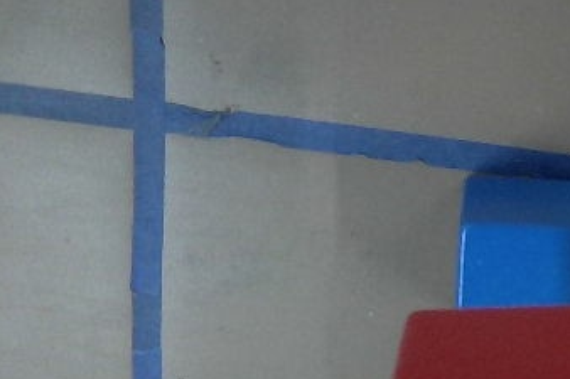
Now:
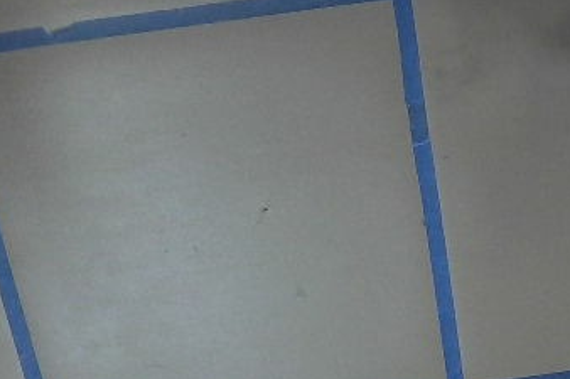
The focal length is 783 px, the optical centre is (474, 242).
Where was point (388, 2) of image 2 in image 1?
[125, 133]
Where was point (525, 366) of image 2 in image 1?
out of view
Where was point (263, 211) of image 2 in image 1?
out of view
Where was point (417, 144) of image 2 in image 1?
[140, 350]
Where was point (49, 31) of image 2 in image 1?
out of view
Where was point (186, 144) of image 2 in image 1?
out of view
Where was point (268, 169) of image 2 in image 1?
out of view
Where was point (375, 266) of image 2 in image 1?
out of view
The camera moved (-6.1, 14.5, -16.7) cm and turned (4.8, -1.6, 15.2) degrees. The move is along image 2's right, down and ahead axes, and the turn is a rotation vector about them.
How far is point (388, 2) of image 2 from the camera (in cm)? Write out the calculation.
Match in image 1: (125, 133)
Lens distortion: small
With the camera's turn undone = (125, 133) rotated by (-4.8, 1.6, -15.2) degrees = (144, 290)
Parallax in y = 290 - 2 = 288 px
Pixels from centre = 290 - 242 = 48 px
Depth = (focal length × move down - pixels from centre × move ahead) / parallax = (783 × 14.5 - 48 × (-16.7)) / 288 = (11353.5 - (-801.6)) / 288 = 12155.1 / 288 = 42.2 cm
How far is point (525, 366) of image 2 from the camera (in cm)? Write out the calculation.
Match in image 1: out of view, so can't triangulate
Estimated depth ≈ 47.9 cm
